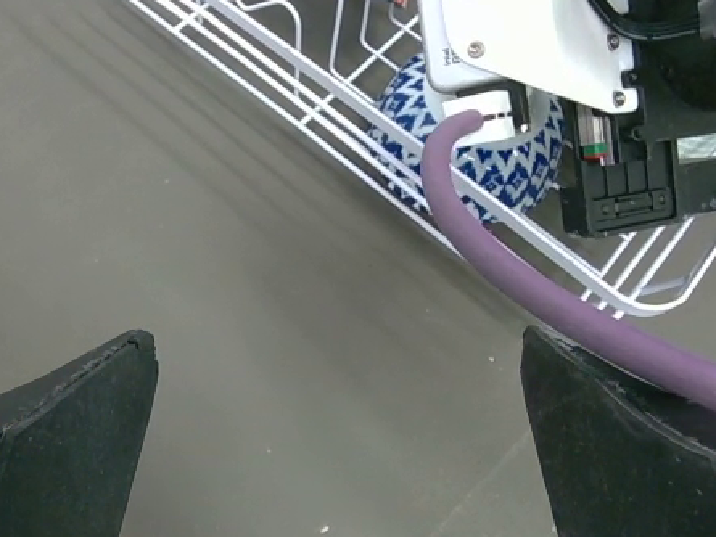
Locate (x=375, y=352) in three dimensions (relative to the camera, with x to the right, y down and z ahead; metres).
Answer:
(0.010, 0.048, 0.359)

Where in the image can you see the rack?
(293, 76)

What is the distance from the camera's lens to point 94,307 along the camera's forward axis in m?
0.36

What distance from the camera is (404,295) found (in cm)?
37.2

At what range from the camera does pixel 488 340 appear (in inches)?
14.39

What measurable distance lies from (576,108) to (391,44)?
0.22 meters

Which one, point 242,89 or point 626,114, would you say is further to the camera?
point 242,89

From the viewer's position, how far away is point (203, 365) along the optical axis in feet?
1.15

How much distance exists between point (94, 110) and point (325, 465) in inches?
10.64

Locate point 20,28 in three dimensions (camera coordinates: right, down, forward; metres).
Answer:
(-0.236, -0.168, 0.424)

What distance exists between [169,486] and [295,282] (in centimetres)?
13.1

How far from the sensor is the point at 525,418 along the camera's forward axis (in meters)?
0.35

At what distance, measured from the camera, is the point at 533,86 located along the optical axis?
213 mm

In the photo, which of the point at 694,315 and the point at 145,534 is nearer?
the point at 145,534

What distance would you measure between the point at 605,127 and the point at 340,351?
188 mm

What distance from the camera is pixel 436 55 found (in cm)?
21.8

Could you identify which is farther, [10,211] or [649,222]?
[10,211]

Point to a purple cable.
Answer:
(581, 312)

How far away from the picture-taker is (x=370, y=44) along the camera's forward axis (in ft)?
1.42
